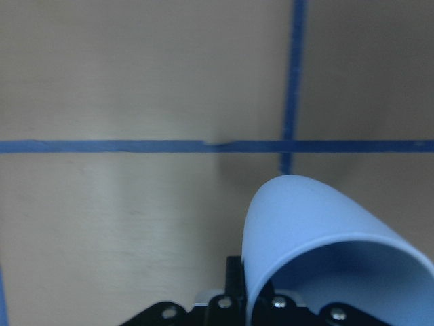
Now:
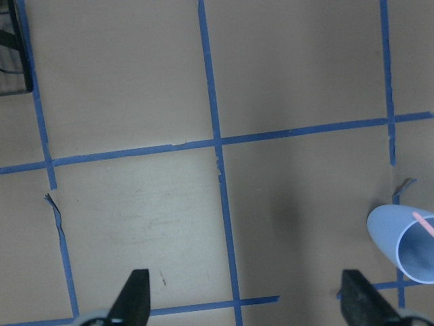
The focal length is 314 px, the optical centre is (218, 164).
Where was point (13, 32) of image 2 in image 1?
out of view
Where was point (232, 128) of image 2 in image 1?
[314, 126]
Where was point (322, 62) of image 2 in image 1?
out of view
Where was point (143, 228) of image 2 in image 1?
[136, 274]
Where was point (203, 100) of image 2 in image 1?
[271, 68]
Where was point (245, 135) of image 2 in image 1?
[336, 142]
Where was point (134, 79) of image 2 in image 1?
[149, 11]
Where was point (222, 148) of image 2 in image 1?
[291, 159]
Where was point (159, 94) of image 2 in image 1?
[191, 45]
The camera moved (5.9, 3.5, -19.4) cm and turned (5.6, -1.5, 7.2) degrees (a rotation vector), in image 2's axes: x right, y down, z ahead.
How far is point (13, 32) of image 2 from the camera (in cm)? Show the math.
In image 1: out of view, so can't triangulate
Depth ≈ 42.1 cm
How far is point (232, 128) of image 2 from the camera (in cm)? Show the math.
In image 1: (314, 126)
Lens distortion: small
With the camera's turn undone = (314, 126) rotated by (-5.6, 1.5, -7.2) degrees = (319, 144)
Shift in x = 319 − 232 = 87 px
Pixels from centre = 319 − 218 = 101 px
Depth = (focal length × move right − pixels from centre × move ahead) / shift = (314 × 5.9 − 101 × (-19.4)) / 87 = (1852.6 − (-1959.4)) / 87 = 3812 / 87 = 43.8 cm
